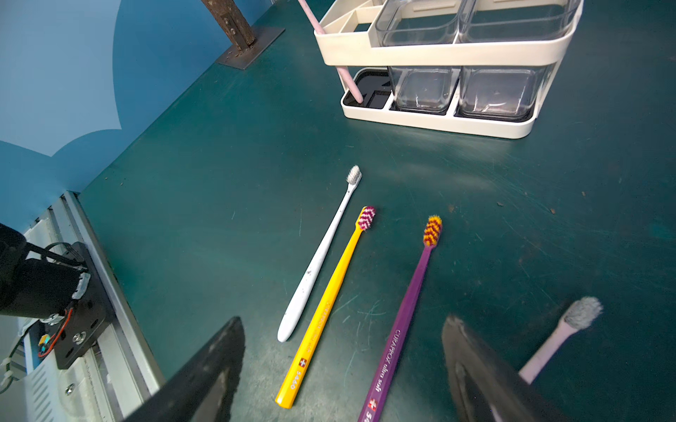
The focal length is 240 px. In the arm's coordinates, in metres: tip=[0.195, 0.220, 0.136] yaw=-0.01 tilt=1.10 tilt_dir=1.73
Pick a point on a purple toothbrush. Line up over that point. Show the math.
Purple toothbrush: at (410, 303)
Where the gripper would land: (385, 352)
Gap right in the image ~ 0.026 m
Gap up in the image ~ 0.034 m
Image right, in the arm's axes = (cos(yaw), sin(yaw)) = (cos(-0.01), sin(-0.01)) = (1.000, -0.010)
Image up, in the arm's axes = (-sin(yaw), cos(yaw)) = (0.010, 1.000)
Move = gap right * image right + gap up * image up = 0.026 * (1.000, -0.010) + 0.034 * (0.010, 1.000) = (0.026, 0.034) m
Target = tip + move = (0.195, 0.220) + (0.026, 0.034) = (0.221, 0.254) m
Length of the move = sqrt(0.026**2 + 0.034**2) = 0.043 m
Already lined up (within 0.02 m)? 0.043 >= 0.02, so no
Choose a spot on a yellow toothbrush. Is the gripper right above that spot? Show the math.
Yellow toothbrush: at (330, 303)
Where the gripper would land: (385, 352)
Gap right in the image ~ -0.047 m
Gap up in the image ~ 0.038 m
Image right, in the arm's axes = (cos(yaw), sin(yaw)) = (cos(-0.01), sin(-0.01)) = (1.000, -0.010)
Image up, in the arm's axes = (-sin(yaw), cos(yaw)) = (0.010, 1.000)
Move = gap right * image right + gap up * image up = -0.047 * (1.000, -0.010) + 0.038 * (0.010, 1.000) = (-0.047, 0.038) m
Target = tip + move = (0.195, 0.220) + (-0.047, 0.038) = (0.148, 0.258) m
Length of the move = sqrt((-0.047)**2 + 0.038**2) = 0.060 m
Lined up (within 0.02 m)? 0.060 >= 0.02, so no
